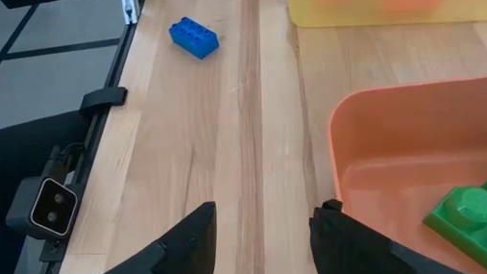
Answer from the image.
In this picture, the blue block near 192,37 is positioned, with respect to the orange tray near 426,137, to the left.
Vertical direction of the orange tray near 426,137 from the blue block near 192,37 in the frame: down
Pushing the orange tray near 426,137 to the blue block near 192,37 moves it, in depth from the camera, farther
